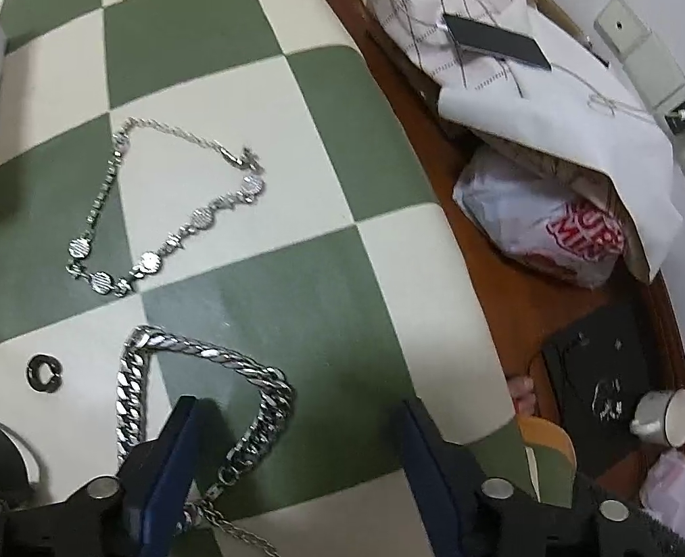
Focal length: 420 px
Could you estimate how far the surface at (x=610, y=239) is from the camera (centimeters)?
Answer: 43.1 cm
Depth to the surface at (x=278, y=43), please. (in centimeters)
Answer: 15.5 cm
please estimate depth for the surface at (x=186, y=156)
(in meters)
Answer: 0.139 m
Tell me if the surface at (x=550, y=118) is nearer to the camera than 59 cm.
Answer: yes
